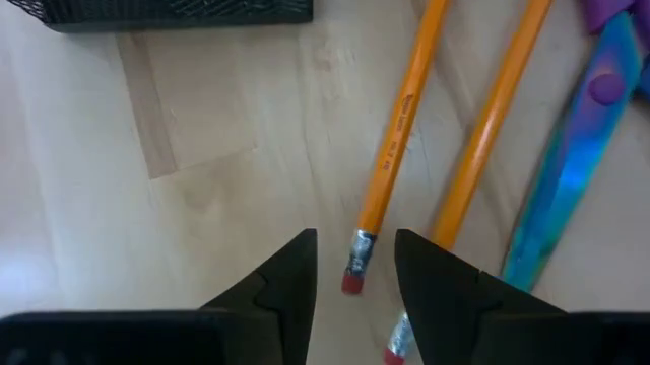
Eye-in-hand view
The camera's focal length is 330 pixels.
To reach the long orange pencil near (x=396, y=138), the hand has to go right.
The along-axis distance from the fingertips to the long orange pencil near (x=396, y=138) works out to two centimetres.
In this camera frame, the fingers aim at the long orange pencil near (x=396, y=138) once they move up.
